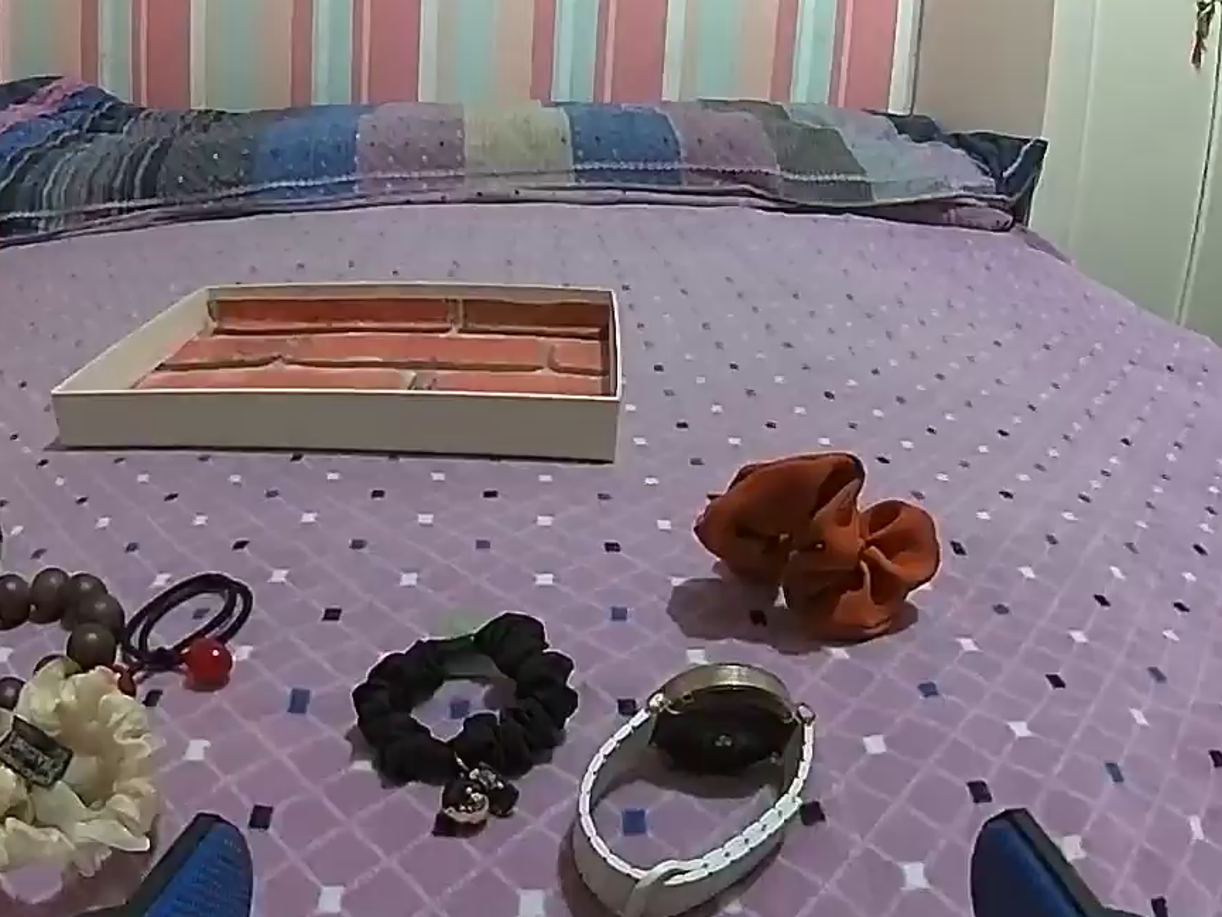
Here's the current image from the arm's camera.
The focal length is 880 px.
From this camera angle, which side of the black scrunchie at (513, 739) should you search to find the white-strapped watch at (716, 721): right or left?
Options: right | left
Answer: right
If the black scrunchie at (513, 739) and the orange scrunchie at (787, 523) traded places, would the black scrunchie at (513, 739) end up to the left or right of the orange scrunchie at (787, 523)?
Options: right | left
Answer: right
